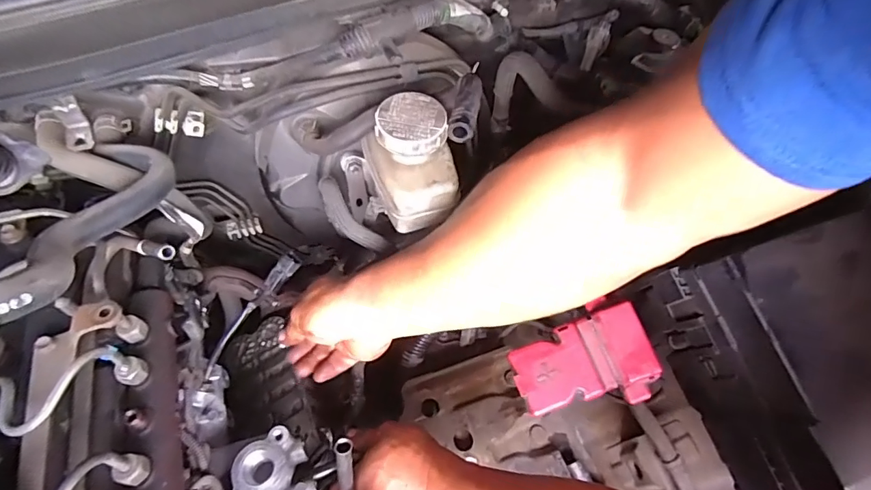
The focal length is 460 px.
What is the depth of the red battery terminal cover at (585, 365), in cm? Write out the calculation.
Edges: (520, 395), (649, 341)
Actual span ≈ 10.4 cm
Apparent span = √((649 − 520)² + (395 − 341)²) = 140 px
Depth = focal length × actual span ÷ apparent span = 460 × 10.4 ÷ 140 = 34.2 cm
